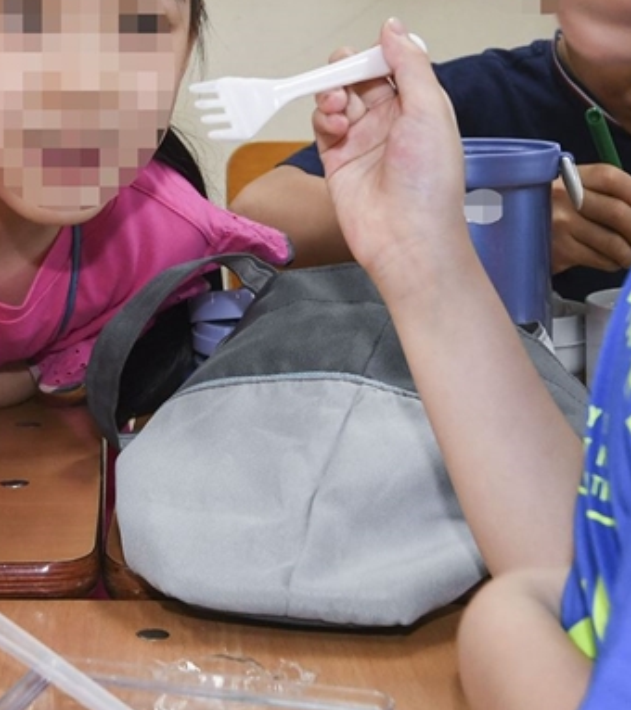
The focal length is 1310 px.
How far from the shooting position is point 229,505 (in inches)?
25.5

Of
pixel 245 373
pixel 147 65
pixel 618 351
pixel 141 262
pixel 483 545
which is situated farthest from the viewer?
pixel 141 262

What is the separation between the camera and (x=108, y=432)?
0.77m

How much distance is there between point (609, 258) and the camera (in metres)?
1.08

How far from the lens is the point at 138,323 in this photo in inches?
30.0

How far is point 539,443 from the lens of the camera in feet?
2.05

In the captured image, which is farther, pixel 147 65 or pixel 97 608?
pixel 147 65

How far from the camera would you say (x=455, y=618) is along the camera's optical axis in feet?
2.16

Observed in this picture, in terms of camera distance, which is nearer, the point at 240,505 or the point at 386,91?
the point at 240,505

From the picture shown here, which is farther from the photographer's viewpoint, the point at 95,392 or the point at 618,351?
the point at 95,392

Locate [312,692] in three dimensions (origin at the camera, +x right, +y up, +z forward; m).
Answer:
(0.00, -0.13, 0.53)

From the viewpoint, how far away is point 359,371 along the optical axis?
704 millimetres

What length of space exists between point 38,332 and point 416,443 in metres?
0.51

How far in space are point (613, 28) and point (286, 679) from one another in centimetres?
30

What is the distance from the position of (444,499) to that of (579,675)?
0.73 ft

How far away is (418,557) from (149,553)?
0.13 metres

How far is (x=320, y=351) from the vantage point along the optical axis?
0.72m

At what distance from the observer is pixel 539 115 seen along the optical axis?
4.75ft

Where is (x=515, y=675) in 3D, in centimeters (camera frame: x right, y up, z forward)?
(7, -11, 45)

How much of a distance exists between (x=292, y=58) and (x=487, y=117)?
0.73 m

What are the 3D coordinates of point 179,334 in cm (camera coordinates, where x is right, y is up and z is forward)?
(-9, 1, 91)

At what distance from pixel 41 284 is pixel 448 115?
47 cm

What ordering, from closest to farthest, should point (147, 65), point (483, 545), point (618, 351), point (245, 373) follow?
point (618, 351) < point (483, 545) < point (245, 373) < point (147, 65)
